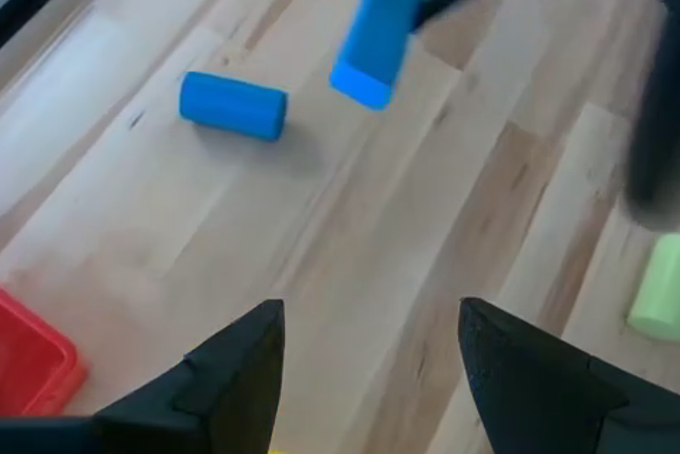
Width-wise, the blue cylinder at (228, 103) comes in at 3 centimeters.
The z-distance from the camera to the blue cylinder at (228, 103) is 28 centimeters.
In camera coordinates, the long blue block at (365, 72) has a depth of 19 centimeters.
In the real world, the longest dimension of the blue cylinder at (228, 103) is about 6 centimeters.
